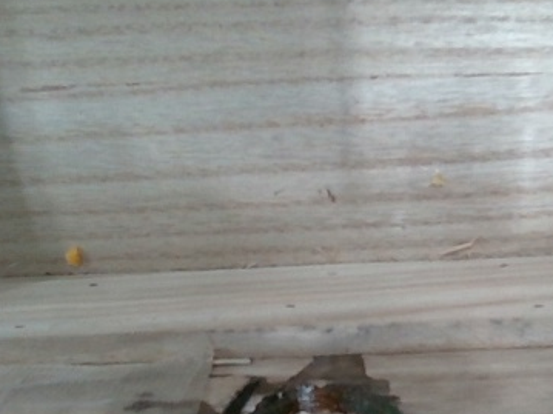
Determine the distance from the point at (213, 362) to the point at (308, 180).
[A] 6.5 cm
[B] 3.9 cm
[C] 10.6 cm
[D] 2.4 cm
Answer:
[A]
Which is the more faraway one, the point at (248, 345) or the point at (157, 176)?
[A] the point at (157, 176)
[B] the point at (248, 345)
Answer:
[A]
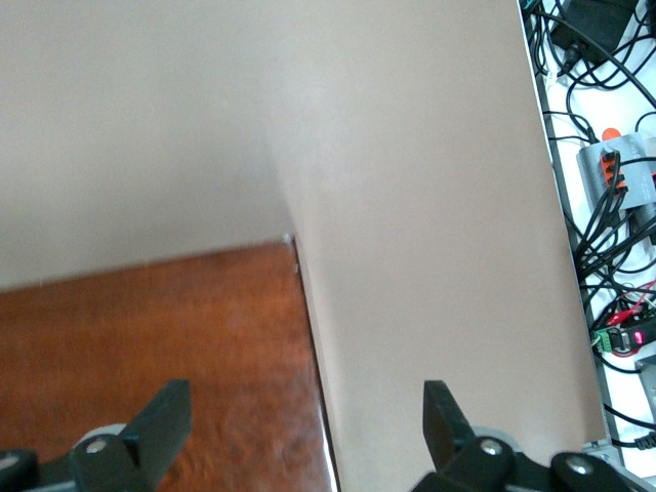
Determine the distance from the point at (22, 475) to the point at (65, 202).
[A] 93.6 cm
[B] 27.9 cm
[C] 15.3 cm
[D] 51.1 cm
Answer:
[D]
Which is the more faraway one, the point at (65, 202) or the point at (245, 382)?
[A] the point at (65, 202)
[B] the point at (245, 382)
Answer:
[A]
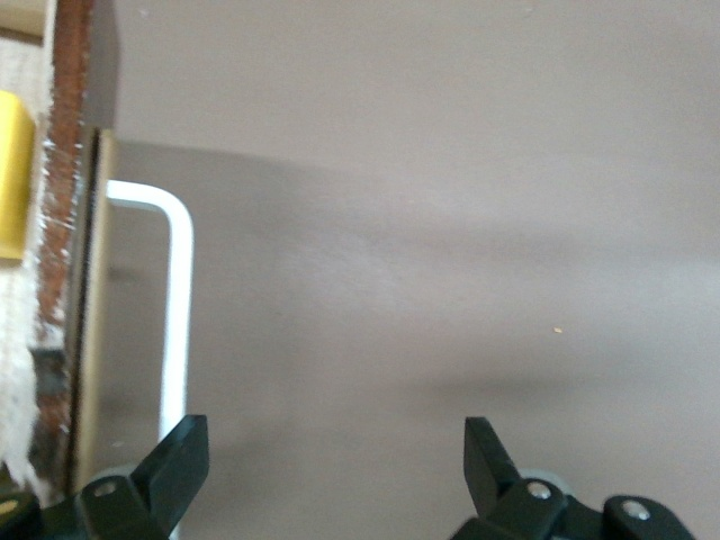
Determine the distance from the point at (133, 357) to the point at (493, 315).
[A] 97.7 cm
[B] 14.0 cm
[C] 51.1 cm
[D] 26.8 cm
Answer:
[D]
Which is the more faraway one, the point at (493, 315) or the point at (189, 221)?
[A] the point at (189, 221)
[B] the point at (493, 315)
Answer:
[B]
